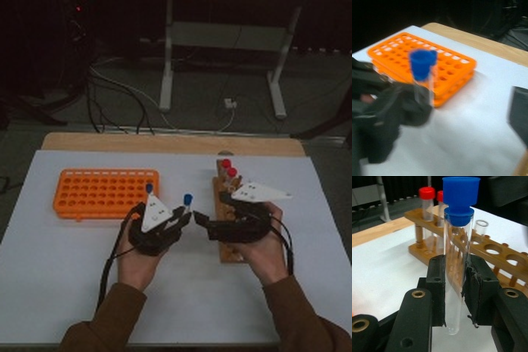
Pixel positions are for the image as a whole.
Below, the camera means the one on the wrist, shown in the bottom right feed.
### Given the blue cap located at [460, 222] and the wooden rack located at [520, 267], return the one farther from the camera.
The wooden rack is the more distant one.

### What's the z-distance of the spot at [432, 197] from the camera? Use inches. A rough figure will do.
Approximately 9 inches.

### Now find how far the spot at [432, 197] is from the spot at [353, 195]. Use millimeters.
Around 1561 millimeters, point to point.

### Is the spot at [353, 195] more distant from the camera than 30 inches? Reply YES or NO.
YES

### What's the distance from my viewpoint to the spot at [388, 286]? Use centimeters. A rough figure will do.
About 26 centimeters.

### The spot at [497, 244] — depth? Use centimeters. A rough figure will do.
21 centimeters from the camera.

